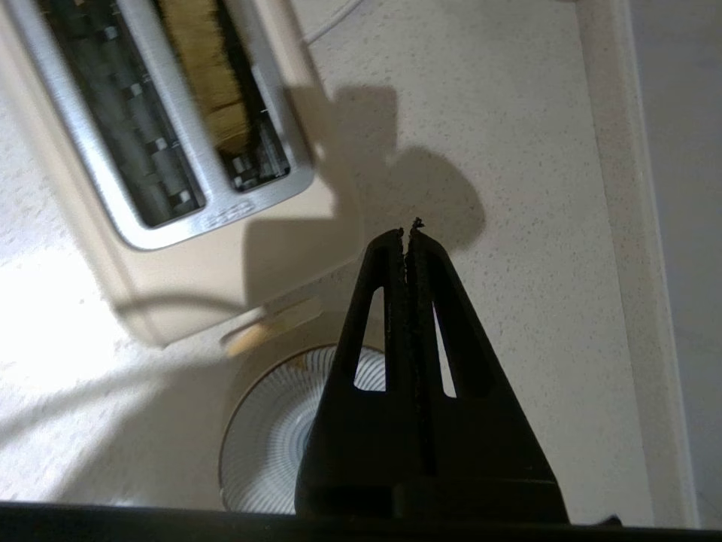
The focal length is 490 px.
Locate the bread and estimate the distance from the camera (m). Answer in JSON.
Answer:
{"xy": [204, 68], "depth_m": 0.206}

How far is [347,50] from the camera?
16.35 inches

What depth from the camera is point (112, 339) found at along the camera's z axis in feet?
1.130

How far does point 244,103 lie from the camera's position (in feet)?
0.700

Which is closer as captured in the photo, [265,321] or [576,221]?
[265,321]

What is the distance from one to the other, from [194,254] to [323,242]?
61 millimetres

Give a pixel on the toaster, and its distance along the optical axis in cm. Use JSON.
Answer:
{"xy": [174, 271], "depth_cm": 20.9}

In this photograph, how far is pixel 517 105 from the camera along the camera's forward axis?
0.478 m

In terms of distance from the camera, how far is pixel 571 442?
517mm

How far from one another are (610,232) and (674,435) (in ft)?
0.775

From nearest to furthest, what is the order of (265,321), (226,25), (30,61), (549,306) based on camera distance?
(30,61) → (226,25) → (265,321) → (549,306)

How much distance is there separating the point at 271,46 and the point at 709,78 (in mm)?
398

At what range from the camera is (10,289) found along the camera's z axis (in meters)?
0.323

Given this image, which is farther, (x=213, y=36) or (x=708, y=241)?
(x=708, y=241)

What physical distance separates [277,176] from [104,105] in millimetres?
74

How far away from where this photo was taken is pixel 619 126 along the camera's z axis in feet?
1.616

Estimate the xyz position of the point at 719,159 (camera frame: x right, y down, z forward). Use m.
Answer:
(0.316, -0.098, 0.428)

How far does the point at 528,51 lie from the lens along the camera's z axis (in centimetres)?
47.8

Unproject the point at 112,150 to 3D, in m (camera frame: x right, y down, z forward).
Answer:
(-0.101, -0.049, 0.196)
